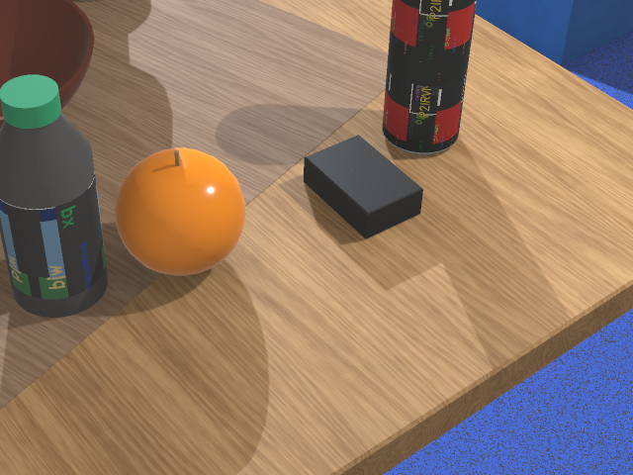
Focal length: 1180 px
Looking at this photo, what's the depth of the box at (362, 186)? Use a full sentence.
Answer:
The estimated depth of the box at (362, 186) from the camera is 0.745 meters.
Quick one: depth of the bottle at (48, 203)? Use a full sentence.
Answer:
In camera coordinates, the bottle at (48, 203) has a depth of 0.627 meters.
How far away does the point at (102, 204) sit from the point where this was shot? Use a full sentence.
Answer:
Measured from the camera, the point at (102, 204) is 0.759 meters away.
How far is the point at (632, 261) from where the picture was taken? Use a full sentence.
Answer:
In this image, the depth of the point at (632, 261) is roughly 0.733 meters.
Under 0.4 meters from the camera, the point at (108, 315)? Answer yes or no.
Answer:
no
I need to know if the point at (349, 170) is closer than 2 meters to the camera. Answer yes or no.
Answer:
yes
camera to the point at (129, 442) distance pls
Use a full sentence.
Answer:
The estimated depth of the point at (129, 442) from the camera is 0.619 meters.
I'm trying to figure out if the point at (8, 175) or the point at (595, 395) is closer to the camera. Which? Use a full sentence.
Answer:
Between the point at (8, 175) and the point at (595, 395), the one more in the foreground is the point at (8, 175).
